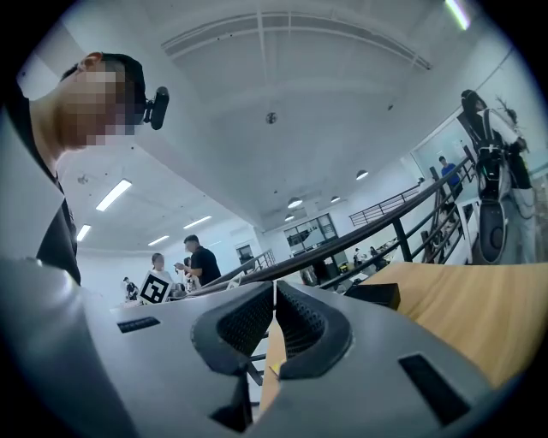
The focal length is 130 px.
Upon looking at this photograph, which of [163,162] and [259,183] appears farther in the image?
[259,183]

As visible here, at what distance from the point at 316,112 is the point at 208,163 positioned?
106.86 inches

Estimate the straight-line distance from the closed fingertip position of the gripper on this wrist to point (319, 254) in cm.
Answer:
69.5

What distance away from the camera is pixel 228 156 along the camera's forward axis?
2.953 meters

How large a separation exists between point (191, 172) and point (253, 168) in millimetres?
2713

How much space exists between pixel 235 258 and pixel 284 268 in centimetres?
512.9

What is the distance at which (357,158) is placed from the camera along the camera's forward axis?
487.8 centimetres

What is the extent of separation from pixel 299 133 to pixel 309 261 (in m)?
3.452

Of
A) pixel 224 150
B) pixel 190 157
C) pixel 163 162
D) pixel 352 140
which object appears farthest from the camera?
pixel 352 140

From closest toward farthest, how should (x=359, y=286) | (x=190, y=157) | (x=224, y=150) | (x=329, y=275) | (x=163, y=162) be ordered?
1. (x=359, y=286)
2. (x=163, y=162)
3. (x=190, y=157)
4. (x=224, y=150)
5. (x=329, y=275)

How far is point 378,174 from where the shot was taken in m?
4.880

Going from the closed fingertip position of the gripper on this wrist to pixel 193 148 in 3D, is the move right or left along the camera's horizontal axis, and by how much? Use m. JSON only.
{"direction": "left", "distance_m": 0.995}

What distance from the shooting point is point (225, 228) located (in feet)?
18.722

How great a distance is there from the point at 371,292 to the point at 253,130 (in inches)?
126.02

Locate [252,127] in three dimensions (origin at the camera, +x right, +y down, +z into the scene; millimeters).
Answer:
(-486, -1974, 2438)

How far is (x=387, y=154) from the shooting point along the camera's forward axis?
4.029m

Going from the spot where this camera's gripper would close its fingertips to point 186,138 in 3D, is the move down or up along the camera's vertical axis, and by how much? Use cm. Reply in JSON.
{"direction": "up", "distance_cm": 99.5}

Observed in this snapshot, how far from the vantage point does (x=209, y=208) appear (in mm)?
5287

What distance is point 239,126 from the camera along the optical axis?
2285mm

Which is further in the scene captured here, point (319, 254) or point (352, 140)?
point (352, 140)

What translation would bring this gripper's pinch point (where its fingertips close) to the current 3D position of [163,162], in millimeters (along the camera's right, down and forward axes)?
(-1028, -586, 826)

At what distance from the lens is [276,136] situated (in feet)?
9.526

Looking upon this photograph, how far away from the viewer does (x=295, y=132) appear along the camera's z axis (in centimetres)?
295.4

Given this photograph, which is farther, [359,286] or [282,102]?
[282,102]

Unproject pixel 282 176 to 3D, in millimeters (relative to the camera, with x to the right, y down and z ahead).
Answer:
(320, -1631, 4822)

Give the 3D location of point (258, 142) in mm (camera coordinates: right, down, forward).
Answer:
(-405, -1885, 2894)

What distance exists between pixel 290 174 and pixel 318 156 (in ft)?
3.964
